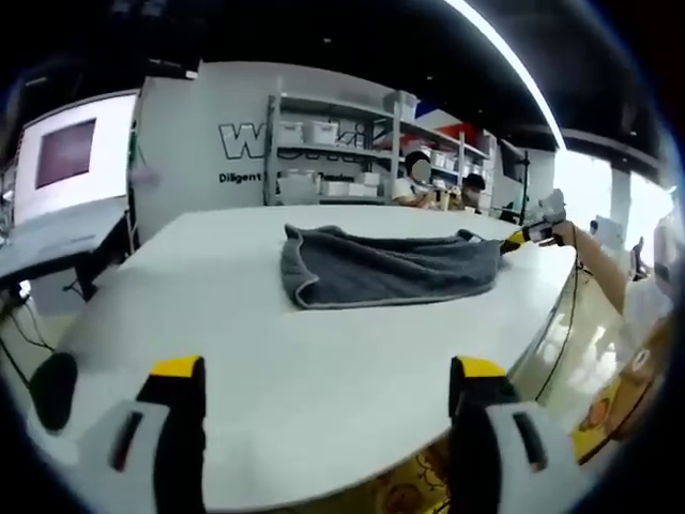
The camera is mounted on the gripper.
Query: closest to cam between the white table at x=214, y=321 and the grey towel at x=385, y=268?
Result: Closer: the white table
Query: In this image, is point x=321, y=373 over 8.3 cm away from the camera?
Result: Yep.
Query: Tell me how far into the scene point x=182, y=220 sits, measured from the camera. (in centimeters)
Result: Roughly 83.1 cm.
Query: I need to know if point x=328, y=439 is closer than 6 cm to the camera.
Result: Nope.
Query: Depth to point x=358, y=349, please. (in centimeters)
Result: It's roughly 22.0 cm from the lens.
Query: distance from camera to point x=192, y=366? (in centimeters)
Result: It's about 8.1 cm away.
